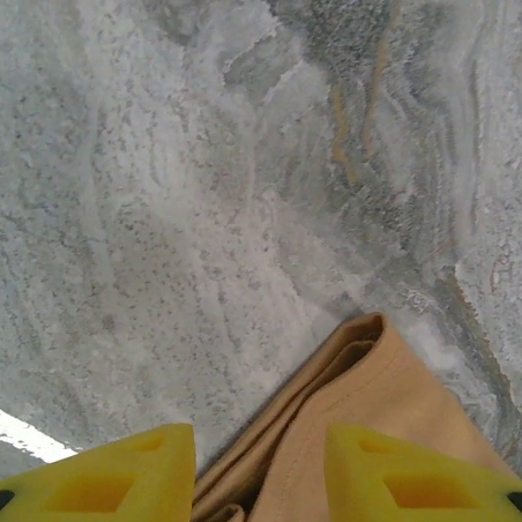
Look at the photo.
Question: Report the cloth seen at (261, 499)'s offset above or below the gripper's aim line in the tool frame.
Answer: Down by 6.4 cm

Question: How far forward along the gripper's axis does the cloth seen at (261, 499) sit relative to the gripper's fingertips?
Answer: Approximately 3.8 cm

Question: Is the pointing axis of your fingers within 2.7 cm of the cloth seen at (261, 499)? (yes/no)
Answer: No

